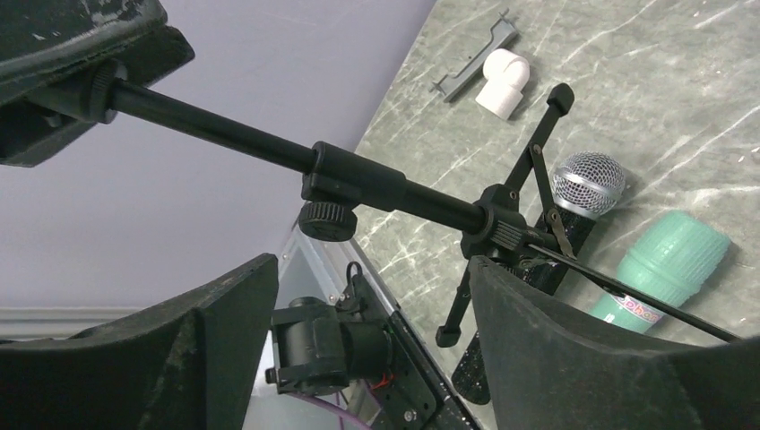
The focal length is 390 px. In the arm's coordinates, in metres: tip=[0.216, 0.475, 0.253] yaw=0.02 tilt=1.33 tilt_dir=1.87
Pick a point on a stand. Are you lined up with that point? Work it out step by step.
Stand: at (358, 184)
Going straight down, the gripper lands at: (611, 304)
Error right in the picture ≈ 0.000 m
Error up in the picture ≈ 0.030 m
Picture right, in the arm's axes = (cos(yaw), sin(yaw)) = (cos(0.02), sin(0.02)) = (1.000, 0.020)
Picture up, in the arm's axes = (-sin(yaw), cos(yaw)) = (-0.020, 1.000)
Move = error right × picture right + error up × picture up = 0.000 × (1.000, 0.020) + 0.030 × (-0.020, 1.000) = (-0.001, 0.030) m
Goal = tip + move = (0.216, 0.475) + (-0.001, 0.030) = (0.215, 0.505) m
Distance to move = √((-0.001)² + 0.030²) = 0.030 m
Lined up (within 0.02 m)? 0.030 ≥ 0.02, so no
